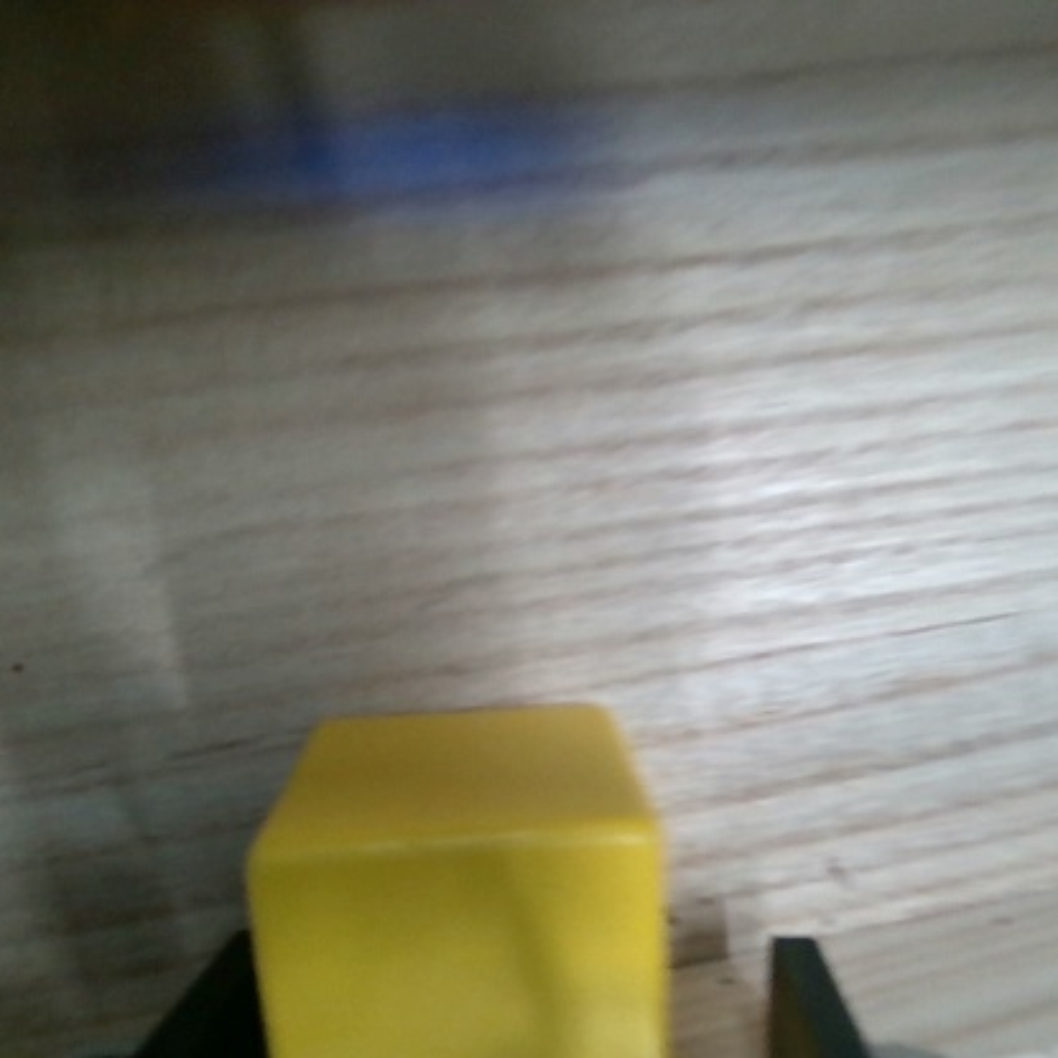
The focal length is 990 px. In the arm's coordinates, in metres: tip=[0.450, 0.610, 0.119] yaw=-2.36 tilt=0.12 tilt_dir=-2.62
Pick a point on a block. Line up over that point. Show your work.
Block: pixel (460, 947)
Spot straight below the gripper: (535, 974)
Offset right in the image ≈ -0.011 m
Offset up in the image ≈ 0.026 m
Image right, in the arm's axes = (cos(yaw), sin(yaw)) = (cos(-2.36), sin(-2.36)) = (-0.710, -0.704)
Image up, in the arm's axes = (-sin(yaw), cos(yaw)) = (0.704, -0.710)
Move = offset right × image right + offset up × image up = -0.011 × (-0.710, -0.704) + 0.026 × (0.704, -0.710) = (0.026, -0.011) m
New position = tip + move = (0.450, 0.610) + (0.026, -0.011) = (0.476, 0.599) m
Length of the move = √(0.026² + (-0.011)²) = 0.028 m
Already lined up (within 0.02 m)? 0.028 ≥ 0.02, so no
